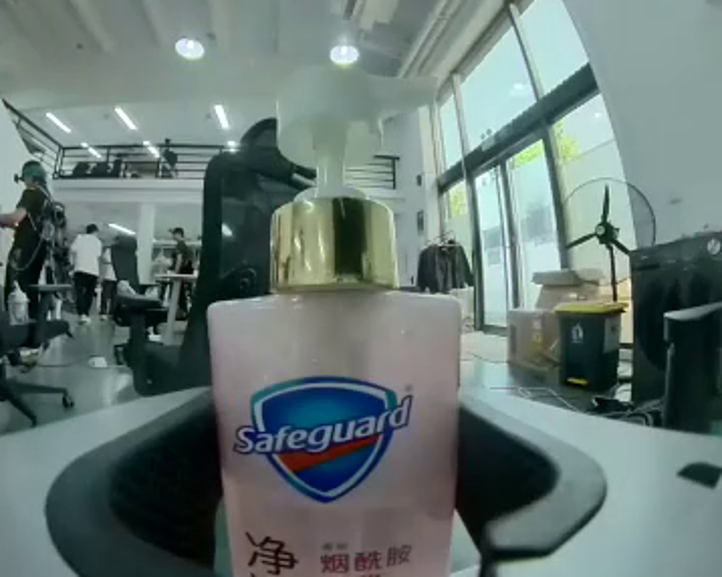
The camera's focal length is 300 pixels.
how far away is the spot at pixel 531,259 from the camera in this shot Somewhere near 4.164 m.
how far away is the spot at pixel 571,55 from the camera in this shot Somewhere near 2.712 m.
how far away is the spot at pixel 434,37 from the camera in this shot Somewhere near 4.196 m.
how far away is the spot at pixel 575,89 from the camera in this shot Somewhere near 2.795 m.
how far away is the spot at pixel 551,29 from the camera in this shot Somewhere near 2.840 m.
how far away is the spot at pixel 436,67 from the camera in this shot Somewhere near 4.699 m.
